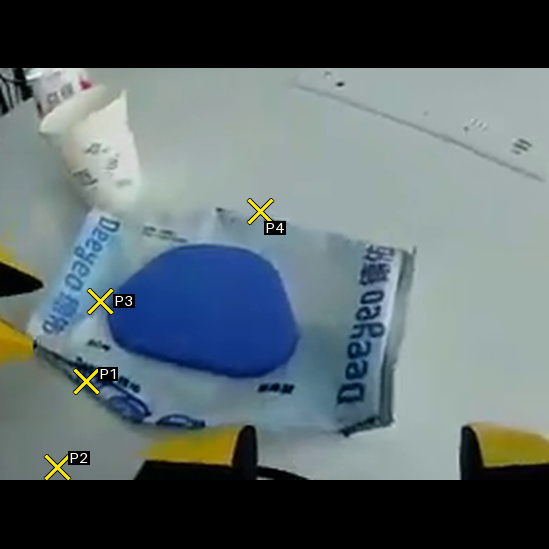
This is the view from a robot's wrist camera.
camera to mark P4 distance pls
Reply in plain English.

Roughly 0.287 meters.

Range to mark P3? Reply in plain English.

About 0.244 meters from the camera.

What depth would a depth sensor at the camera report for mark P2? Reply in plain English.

I'd say 0.183 meters.

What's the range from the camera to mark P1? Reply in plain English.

Roughly 0.208 meters.

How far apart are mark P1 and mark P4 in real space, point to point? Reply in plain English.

Estimated: 0.162 meters.

